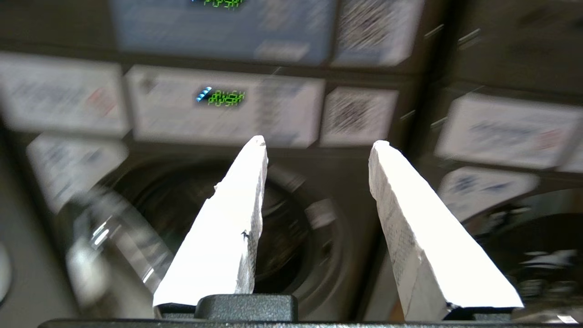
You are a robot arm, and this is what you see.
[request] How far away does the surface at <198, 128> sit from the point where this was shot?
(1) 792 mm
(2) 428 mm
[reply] 2
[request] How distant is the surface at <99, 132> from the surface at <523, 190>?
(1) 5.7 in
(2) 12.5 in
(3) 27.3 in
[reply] 3
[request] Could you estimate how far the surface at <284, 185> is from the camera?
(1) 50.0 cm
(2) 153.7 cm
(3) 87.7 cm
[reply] 1
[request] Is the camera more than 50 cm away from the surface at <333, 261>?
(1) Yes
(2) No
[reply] 1
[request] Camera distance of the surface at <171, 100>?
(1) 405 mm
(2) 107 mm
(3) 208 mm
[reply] 1
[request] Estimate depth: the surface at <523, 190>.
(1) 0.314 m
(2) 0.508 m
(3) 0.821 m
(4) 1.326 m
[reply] 2
